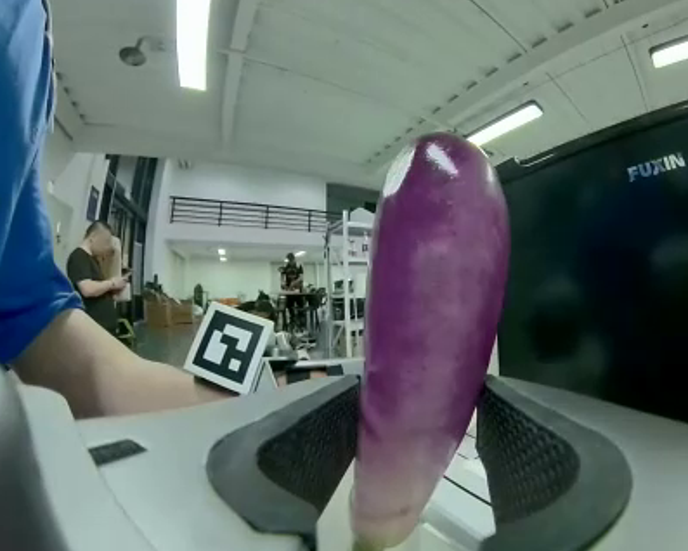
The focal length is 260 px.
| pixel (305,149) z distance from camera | 3413 millimeters. |
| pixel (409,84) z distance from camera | 2006 millimeters. |
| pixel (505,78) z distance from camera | 1556 millimeters. |
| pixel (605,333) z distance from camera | 171 millimeters. |
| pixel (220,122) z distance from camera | 2700 millimeters. |
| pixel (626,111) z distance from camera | 1511 millimeters. |
